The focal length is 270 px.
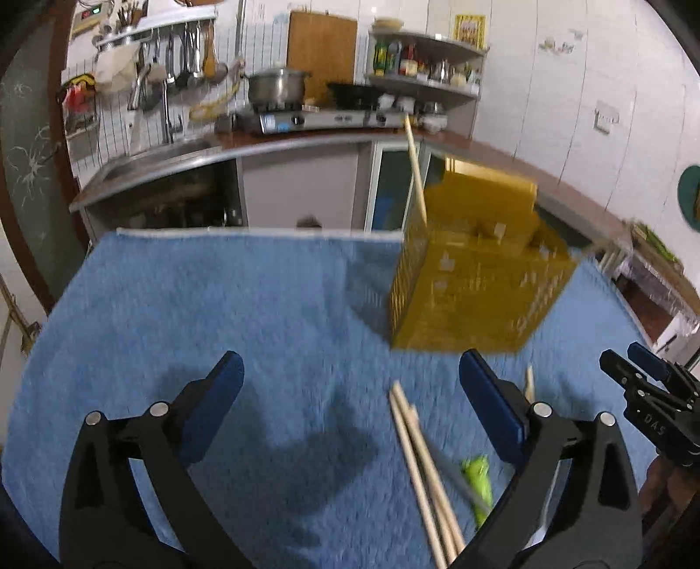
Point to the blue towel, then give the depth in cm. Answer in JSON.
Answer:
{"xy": [219, 307], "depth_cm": 26.9}

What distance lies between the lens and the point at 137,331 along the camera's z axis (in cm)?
22.5

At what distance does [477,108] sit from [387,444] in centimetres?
188.5

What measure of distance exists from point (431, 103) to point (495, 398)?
1.91m

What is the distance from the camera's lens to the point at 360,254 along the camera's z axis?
36.2 cm

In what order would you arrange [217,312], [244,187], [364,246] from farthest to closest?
1. [244,187]
2. [364,246]
3. [217,312]

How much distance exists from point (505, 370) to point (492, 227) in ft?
0.49

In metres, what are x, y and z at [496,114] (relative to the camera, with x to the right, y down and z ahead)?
(0.917, -1.029, 1.267)

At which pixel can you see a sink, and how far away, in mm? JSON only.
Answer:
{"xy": [149, 162], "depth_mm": 706}

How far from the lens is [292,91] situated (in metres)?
0.88

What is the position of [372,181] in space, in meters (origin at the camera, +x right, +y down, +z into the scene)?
(0.105, -0.453, 1.194)

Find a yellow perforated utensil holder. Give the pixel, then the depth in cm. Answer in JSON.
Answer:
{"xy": [477, 272], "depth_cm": 18.6}

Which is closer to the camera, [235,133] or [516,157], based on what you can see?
[235,133]

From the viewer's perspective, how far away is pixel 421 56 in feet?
3.99

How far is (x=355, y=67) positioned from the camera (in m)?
1.30

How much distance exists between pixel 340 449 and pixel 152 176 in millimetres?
871

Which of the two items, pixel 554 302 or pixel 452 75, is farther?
pixel 452 75

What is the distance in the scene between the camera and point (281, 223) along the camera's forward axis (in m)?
1.11

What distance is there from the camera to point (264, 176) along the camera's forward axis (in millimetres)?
926

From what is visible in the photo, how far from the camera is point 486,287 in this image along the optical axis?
0.641 feet

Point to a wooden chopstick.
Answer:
[416, 175]

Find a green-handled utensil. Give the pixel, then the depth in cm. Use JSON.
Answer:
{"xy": [477, 486], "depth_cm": 14.4}
